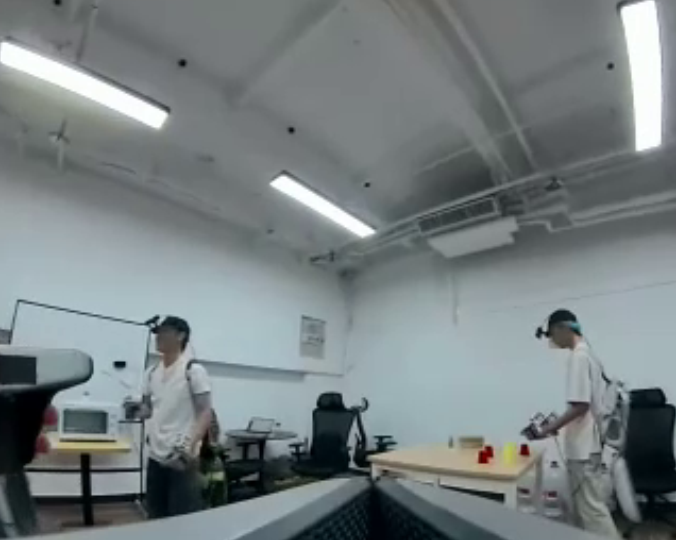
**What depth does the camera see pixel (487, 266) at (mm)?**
3691 mm

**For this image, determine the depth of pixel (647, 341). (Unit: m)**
2.182 m

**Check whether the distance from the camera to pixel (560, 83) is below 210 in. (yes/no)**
yes

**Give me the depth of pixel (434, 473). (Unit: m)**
1.588 m

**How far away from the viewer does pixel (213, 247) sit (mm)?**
3784 mm

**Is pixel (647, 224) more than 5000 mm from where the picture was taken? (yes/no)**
no

